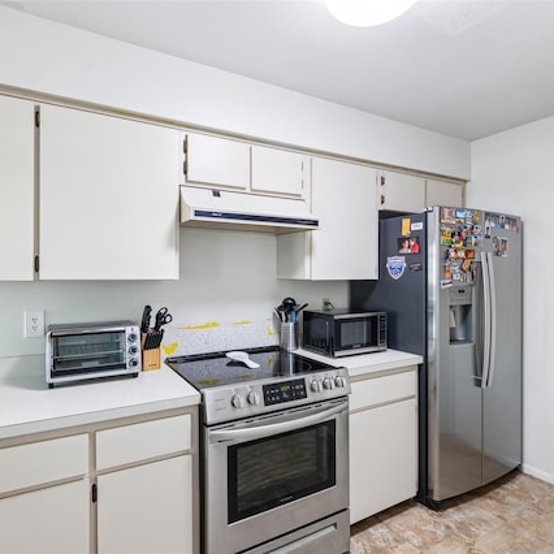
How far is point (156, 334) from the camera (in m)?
1.912
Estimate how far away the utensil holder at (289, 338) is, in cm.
236.5
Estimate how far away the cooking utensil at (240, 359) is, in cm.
208.0
